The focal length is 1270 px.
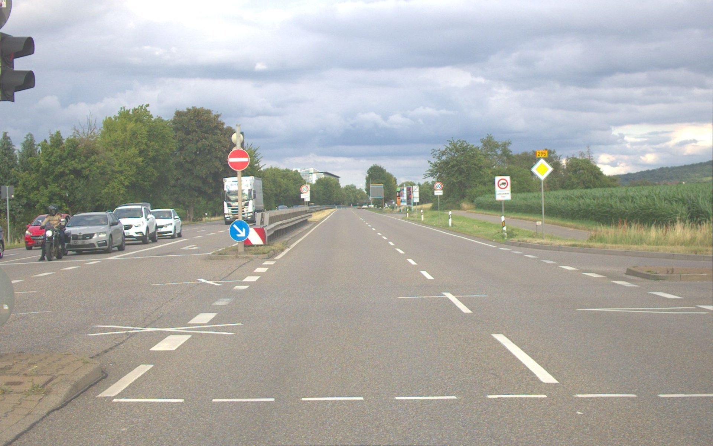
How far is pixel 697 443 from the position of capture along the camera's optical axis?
816 cm

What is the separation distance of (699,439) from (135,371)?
5.35 meters

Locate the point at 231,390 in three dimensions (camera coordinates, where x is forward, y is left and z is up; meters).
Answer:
(10.44, 1.00, -1.40)

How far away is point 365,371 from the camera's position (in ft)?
38.0

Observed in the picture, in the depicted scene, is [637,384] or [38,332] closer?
[637,384]

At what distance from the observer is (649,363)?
1220 cm

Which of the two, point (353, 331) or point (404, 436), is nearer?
point (404, 436)

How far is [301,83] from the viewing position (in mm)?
34919

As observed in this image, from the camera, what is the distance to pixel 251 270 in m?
28.4

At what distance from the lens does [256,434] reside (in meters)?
8.43

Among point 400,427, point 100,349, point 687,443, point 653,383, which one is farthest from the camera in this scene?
point 100,349

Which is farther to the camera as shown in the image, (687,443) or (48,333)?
(48,333)

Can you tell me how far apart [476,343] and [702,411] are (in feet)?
15.4

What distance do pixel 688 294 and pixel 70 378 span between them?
1376cm

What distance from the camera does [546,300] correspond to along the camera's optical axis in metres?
20.0

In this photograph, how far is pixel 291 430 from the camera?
8.53 m

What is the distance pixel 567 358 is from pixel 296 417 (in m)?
4.23

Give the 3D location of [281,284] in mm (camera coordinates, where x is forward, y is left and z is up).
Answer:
(23862, 1369, -1232)

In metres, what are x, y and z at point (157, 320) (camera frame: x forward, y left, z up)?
(16.79, 2.59, -1.34)

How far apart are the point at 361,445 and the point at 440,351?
5.13m

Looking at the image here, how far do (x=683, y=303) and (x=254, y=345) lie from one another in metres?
8.60

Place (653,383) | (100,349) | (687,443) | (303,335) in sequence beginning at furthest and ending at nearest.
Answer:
(303,335)
(100,349)
(653,383)
(687,443)

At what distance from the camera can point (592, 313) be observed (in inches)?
702
